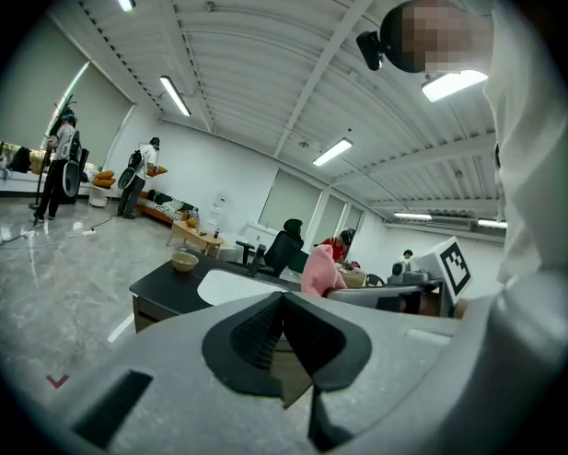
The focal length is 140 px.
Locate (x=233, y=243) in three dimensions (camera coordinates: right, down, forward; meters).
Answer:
(-1.012, 0.327, 2.679)

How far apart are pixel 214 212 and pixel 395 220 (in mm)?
5933

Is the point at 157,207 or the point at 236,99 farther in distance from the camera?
the point at 157,207

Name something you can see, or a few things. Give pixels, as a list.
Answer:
- bowl (185, 262)

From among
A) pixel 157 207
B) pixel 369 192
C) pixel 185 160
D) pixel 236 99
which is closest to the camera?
pixel 236 99

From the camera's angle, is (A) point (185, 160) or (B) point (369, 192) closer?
(A) point (185, 160)

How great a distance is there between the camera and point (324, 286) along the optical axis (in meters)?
0.144

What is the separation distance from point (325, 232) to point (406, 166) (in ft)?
9.576

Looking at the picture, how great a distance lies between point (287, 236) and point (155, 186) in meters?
4.023

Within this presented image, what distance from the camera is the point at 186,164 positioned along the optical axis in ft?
10.111

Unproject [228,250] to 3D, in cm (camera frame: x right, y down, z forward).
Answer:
(-100.3, 41.5, 241.4)

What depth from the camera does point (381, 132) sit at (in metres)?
1.592

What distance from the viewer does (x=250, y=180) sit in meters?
3.570

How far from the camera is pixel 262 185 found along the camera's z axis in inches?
144.21

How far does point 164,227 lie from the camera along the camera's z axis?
2.615 metres

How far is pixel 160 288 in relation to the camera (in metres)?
0.347

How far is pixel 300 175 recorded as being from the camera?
3.893 meters

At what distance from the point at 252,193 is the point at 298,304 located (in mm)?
3760
